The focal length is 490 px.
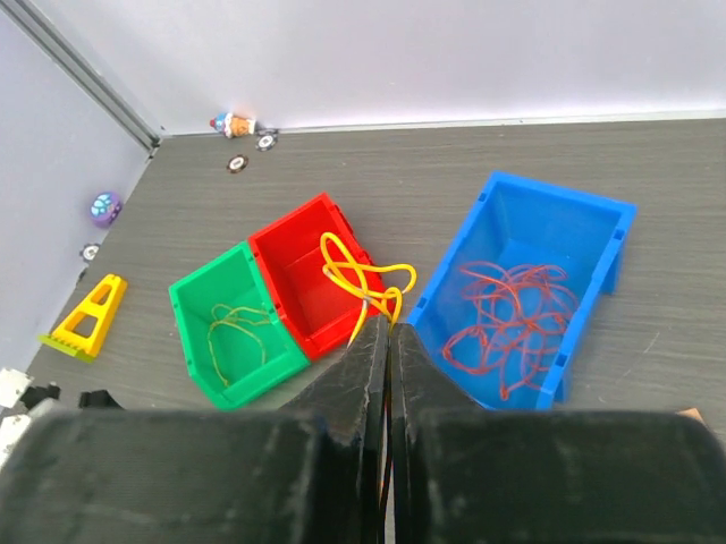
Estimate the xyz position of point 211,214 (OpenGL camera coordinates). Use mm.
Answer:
(-246, 94, -824)

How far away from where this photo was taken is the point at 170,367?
27.30 inches

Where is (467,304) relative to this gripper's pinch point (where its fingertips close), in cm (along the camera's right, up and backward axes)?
(11.2, -1.9, -40.2)

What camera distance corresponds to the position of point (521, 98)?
0.679 m

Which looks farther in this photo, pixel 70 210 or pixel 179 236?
pixel 70 210

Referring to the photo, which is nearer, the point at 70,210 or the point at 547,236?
the point at 547,236

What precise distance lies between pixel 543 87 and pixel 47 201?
0.826m

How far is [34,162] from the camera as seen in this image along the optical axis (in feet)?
2.783

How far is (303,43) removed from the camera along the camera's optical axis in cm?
71.4

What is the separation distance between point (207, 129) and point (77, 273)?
354 mm

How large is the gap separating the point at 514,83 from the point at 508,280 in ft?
0.953

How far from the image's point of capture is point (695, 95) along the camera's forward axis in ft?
1.946

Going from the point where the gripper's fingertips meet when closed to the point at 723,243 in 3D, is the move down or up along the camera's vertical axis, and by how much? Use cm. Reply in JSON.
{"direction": "up", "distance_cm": 4.9}

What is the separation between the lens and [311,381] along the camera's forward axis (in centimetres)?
60.5

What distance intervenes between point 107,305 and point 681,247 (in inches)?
31.22

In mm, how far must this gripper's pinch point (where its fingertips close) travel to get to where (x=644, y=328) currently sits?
452

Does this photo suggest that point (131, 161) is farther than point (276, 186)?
Yes

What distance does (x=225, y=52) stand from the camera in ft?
2.543

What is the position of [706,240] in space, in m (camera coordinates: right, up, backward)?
(0.382, 0.035, -0.516)

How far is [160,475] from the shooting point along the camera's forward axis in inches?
1.28

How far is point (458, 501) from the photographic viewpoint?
31 millimetres

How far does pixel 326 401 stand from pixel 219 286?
62.2 cm

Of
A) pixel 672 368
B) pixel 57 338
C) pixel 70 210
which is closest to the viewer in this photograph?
pixel 672 368

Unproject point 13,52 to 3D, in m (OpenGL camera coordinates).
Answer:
(-0.547, 0.345, -0.807)

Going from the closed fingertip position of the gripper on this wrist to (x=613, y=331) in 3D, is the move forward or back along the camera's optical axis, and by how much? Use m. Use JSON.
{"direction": "forward", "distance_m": 0.355}

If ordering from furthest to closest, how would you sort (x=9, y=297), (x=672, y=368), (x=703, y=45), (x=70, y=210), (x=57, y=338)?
(x=70, y=210) > (x=9, y=297) > (x=57, y=338) > (x=703, y=45) > (x=672, y=368)

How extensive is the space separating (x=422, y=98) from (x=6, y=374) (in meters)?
0.608
